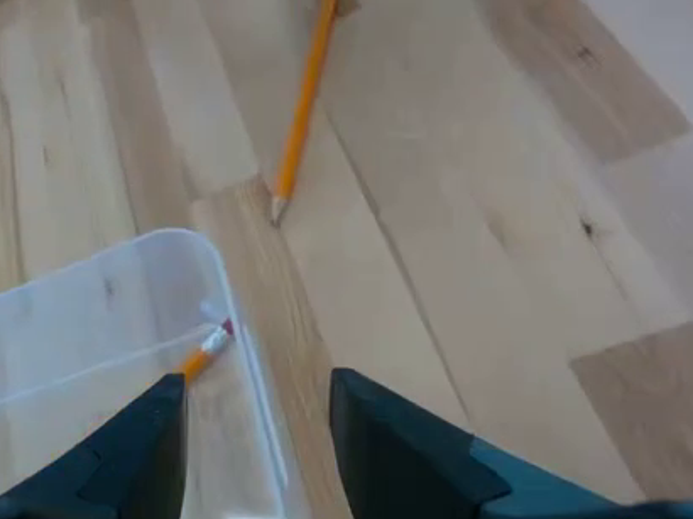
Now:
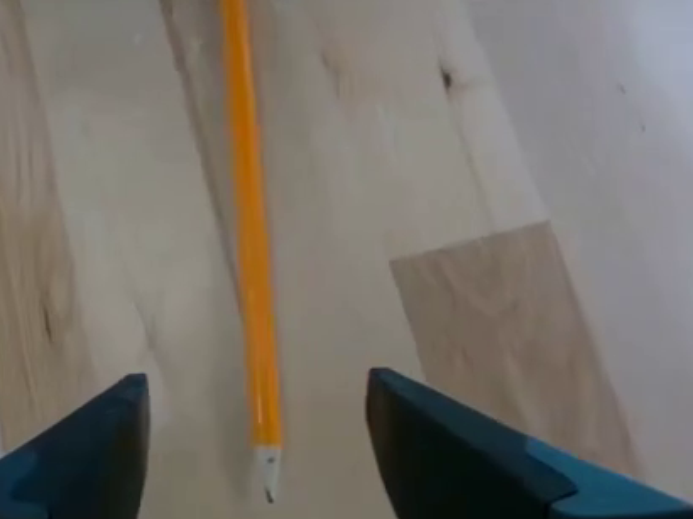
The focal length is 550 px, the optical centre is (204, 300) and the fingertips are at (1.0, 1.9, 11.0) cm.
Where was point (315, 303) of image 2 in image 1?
[515, 396]
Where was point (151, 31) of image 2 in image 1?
[368, 229]
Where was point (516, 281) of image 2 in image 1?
[677, 368]
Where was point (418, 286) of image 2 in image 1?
[595, 378]
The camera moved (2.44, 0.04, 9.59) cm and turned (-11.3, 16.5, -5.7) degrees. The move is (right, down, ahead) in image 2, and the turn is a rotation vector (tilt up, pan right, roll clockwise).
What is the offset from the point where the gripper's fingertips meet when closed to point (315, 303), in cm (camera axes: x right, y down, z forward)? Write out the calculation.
In image 1: (515, 396)
Lens distortion: small
With the camera's turn undone = (515, 396) rotated by (11.3, -16.5, 5.7) degrees = (323, 301)
Disparity in x = 323 - 315 = 8 px, too small to triangulate
Estimated depth ≈ 15.1 cm
Right of the camera = (x - centre x) · depth / focal length = (315 - 204) · 15.1 / 550 = 3.0 cm
Down from the camera = (y - centre y) · depth / focal length = (303 - 300) · 15.1 / 550 = 0.1 cm
Offset = (right, down, depth) - fingertips = (3.0, 0.1, 15.1) - (1.0, 1.9, 11.0) = (2.0, -1.8, 4.1) cm
Between the fingers? no
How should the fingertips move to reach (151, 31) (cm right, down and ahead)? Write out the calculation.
In image 1: (368, 229)
Lens distortion: small
With the camera's turn undone = (368, 229) rotated by (11.3, -16.5, 5.7) degrees = (220, 129)
Disparity in y = 129 - 31 = 98 px
Pixels from centre = 129 - 300 = -171 px
Depth = (focal length · move down - pixels from centre · move ahead) / disparity = (550 · 0.04 - (-171) · 9.59) / 98 = (22 - (-1639.89)) / 98 = 1661.89 / 98 = 17.0 cm
Right of the camera = (x - centre x) · depth / focal length = (151 - 204) · 17.0 / 550 = -1.6 cm
Down from the camera = (y - centre y) · depth / focal length = (31 - 300) · 17.0 / 550 = -8.3 cm
Offset = (right, down, depth) - fingertips = (-1.6, -8.3, 17.0) - (1.0, 1.9, 11.0) = (-2.6, -10.2, 6.0) cm
Between the fingers? no
